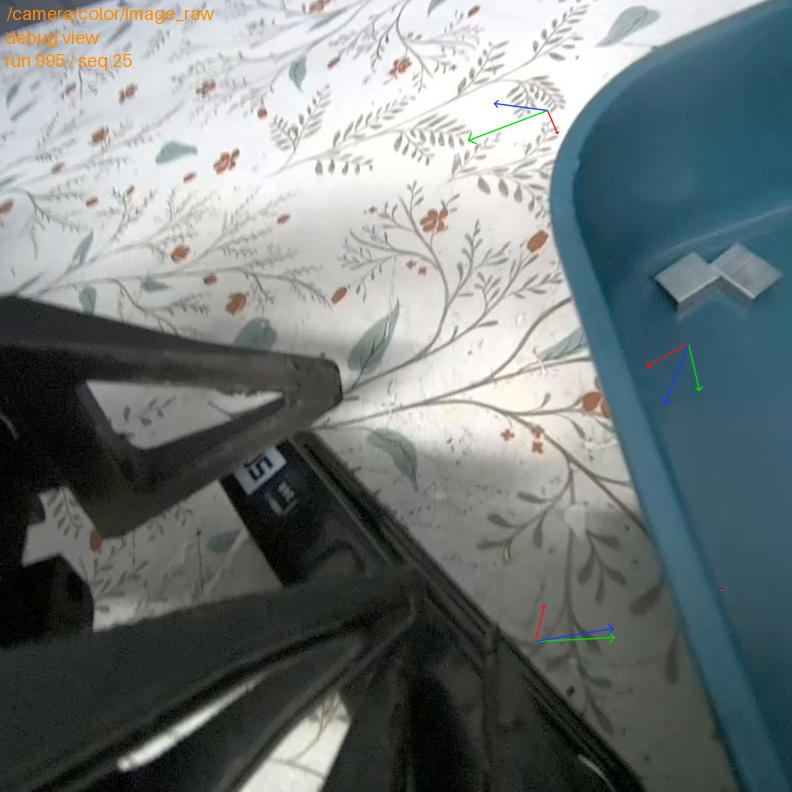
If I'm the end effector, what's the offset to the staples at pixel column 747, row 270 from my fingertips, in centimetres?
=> Right: 9.7 cm, up: 4.5 cm, forward: 9.8 cm
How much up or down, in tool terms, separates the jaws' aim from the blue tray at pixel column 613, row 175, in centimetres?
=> Up: 7.2 cm
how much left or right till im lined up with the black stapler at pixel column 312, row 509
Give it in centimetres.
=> Left: 3.8 cm
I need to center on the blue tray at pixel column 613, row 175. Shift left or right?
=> Right
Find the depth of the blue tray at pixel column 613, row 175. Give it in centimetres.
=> 14.4 cm
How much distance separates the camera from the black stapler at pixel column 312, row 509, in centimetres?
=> 15.1 cm
